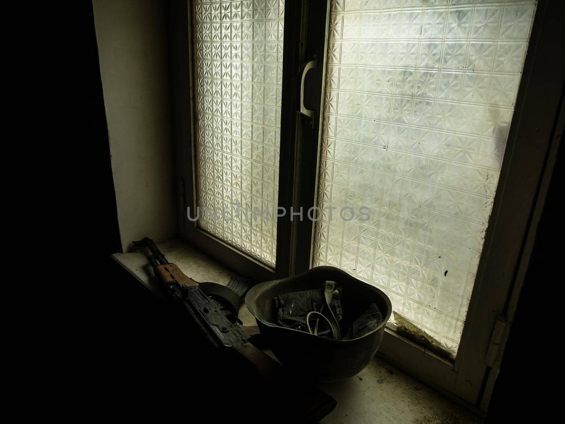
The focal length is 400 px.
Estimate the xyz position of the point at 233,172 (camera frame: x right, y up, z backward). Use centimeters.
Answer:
(-16, 13, -133)

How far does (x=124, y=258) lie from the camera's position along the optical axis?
1.54 meters

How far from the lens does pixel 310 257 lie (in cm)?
114

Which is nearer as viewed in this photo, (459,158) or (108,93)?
(459,158)

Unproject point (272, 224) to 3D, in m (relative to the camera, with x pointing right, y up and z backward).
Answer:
(-0.03, -0.04, -1.25)

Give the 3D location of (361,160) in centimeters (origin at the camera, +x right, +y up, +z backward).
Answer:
(19, 12, -96)

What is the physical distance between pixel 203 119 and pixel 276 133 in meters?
0.38

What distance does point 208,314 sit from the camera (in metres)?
1.13

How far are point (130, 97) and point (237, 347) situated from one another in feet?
3.17

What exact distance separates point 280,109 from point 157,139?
63cm

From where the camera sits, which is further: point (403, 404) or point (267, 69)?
point (267, 69)

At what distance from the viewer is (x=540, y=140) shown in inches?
26.9

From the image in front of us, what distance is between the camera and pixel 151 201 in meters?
1.60

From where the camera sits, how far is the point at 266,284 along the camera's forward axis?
1.00 m

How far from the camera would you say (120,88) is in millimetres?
1401

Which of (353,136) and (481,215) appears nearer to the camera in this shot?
(481,215)

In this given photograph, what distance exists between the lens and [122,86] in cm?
140

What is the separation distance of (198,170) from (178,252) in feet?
1.16

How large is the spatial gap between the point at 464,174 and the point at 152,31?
1.17 metres

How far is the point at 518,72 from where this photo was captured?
70 centimetres

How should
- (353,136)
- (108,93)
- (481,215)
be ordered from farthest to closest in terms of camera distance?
(108,93)
(353,136)
(481,215)

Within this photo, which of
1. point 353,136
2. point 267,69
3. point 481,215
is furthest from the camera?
point 267,69

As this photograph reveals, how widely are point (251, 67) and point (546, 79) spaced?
0.76 meters
